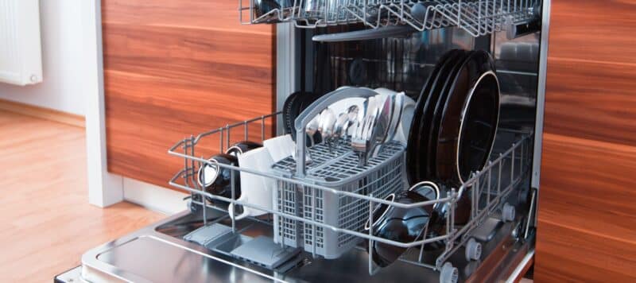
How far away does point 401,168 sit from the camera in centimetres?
94

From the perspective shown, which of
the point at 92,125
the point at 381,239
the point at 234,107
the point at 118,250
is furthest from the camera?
the point at 92,125

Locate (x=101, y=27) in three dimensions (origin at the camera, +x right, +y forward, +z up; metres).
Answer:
(-0.53, 1.68, 0.28)

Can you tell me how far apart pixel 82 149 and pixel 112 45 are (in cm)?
116

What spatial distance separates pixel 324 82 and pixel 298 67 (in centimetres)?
6

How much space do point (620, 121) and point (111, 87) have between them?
3.95ft

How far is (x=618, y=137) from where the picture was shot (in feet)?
3.07

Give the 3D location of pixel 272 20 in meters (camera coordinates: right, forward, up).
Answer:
(-0.07, 1.02, 0.18)

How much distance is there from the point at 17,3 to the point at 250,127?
2.23 metres

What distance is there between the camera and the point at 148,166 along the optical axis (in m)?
1.69

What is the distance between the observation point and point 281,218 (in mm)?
869

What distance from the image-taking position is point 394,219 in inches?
31.1

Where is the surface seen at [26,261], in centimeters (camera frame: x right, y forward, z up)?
(-68, 160, -28)

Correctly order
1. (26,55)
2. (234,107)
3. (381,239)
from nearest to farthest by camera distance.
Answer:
(381,239)
(234,107)
(26,55)

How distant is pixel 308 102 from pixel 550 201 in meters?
0.45

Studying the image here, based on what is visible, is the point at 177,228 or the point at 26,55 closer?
the point at 177,228

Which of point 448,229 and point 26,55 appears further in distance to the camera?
point 26,55

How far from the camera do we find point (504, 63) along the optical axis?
117 cm

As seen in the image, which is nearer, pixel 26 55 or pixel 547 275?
pixel 547 275

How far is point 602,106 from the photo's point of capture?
37.1 inches

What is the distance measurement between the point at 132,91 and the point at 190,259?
2.84 ft

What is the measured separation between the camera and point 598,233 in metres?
0.98

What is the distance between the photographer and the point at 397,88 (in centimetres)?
127
